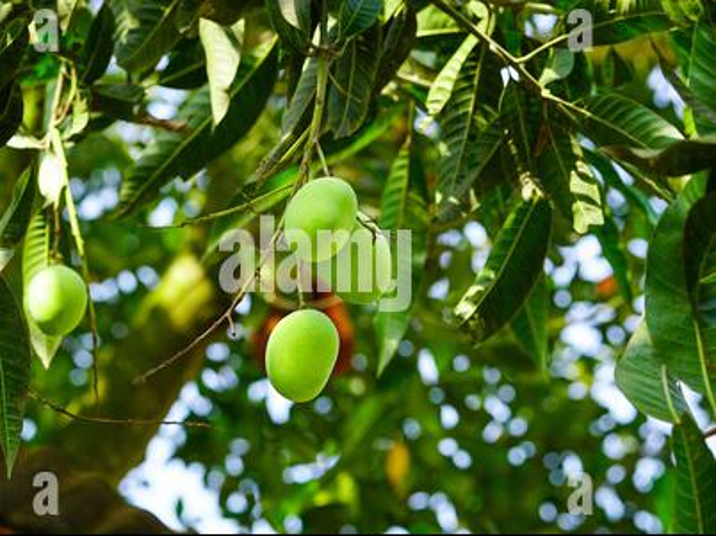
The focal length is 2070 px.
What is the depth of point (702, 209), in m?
1.512
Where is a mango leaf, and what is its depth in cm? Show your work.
Location: (394, 219)
Endpoints: (380, 374), (408, 145)
Span in the image = √((408 - 380)² + (374 - 145)²) = 231 px
True span ≈ 25.0 cm
Depth = focal length · true span / span in the image = 2070 · 25.0 / 231 = 224.0 cm
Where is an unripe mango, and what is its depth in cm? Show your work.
Location: (301, 355)
Endpoints: (291, 399), (312, 310)
Span in the image = √((312 - 291)² + (399 - 310)²) = 91 px
True span ≈ 7.3 cm
Depth = focal length · true span / span in the image = 2070 · 7.3 / 91 = 166.1 cm
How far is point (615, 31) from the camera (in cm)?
192.2
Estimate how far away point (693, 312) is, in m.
1.557
